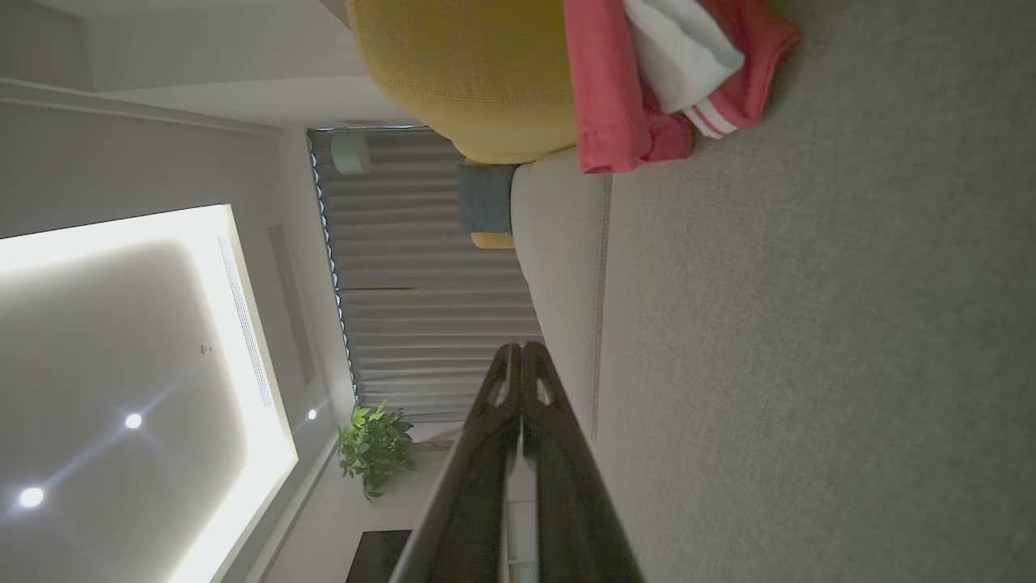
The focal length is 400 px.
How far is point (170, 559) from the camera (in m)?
2.375
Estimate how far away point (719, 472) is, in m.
0.203
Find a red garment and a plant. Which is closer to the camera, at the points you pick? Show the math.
Red garment: pixel (627, 134), depth ≈ 17.6 cm
Plant: pixel (375, 458), depth ≈ 345.1 cm
Comparison: 17.6 < 345.1
Closer: red garment
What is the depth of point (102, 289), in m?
2.002
